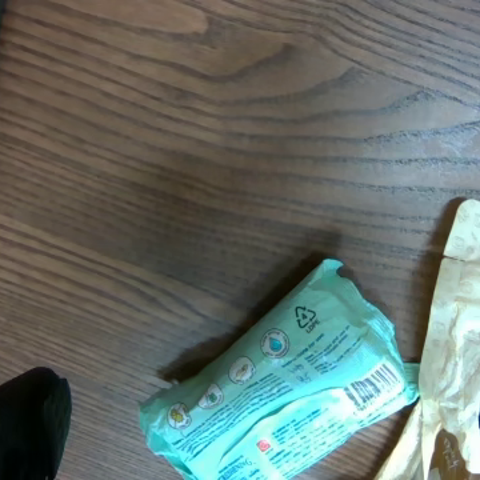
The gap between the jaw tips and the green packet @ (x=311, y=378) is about 10.5 cm.
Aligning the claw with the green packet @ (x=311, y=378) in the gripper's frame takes 1.9 cm to the right and 6.9 cm down.
